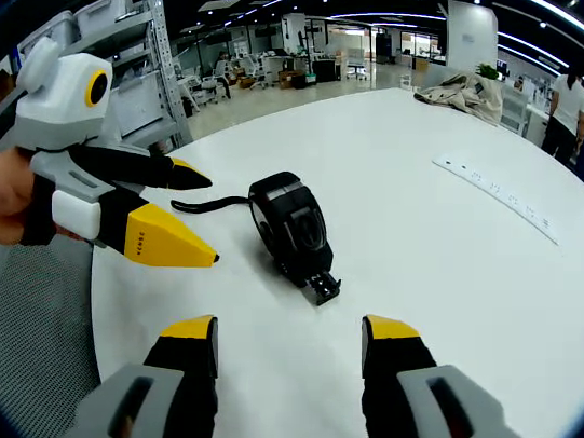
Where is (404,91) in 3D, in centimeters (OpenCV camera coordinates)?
(49.4, -55.6, 80.2)

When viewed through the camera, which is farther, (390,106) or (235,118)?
(235,118)

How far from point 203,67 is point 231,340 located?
19.695 feet

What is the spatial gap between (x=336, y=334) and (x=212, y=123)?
10.726 feet

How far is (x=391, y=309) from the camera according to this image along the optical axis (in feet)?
0.59

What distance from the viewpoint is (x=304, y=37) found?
3916mm

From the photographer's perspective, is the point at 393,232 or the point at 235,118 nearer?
the point at 393,232

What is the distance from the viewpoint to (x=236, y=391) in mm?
141

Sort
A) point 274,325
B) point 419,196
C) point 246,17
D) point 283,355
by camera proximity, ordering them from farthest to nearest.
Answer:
point 246,17
point 419,196
point 274,325
point 283,355

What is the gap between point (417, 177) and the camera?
319mm

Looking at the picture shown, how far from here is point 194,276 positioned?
0.23m

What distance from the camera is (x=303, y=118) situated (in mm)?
552

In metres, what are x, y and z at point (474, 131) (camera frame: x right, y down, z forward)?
(0.532, -0.250, 0.471)

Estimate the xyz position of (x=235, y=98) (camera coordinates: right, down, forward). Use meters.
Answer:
(-1.081, -2.307, 3.877)

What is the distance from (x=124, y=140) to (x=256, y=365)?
1105 millimetres

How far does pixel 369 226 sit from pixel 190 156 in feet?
1.31

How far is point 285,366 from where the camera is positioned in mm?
155

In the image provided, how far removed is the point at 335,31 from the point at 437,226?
6.33 m

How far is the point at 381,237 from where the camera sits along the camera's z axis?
0.24m

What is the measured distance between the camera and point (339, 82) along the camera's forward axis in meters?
4.15

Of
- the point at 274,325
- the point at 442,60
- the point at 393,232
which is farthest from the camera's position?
the point at 442,60

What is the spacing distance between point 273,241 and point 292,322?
73mm

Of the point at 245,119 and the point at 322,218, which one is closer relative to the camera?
the point at 322,218
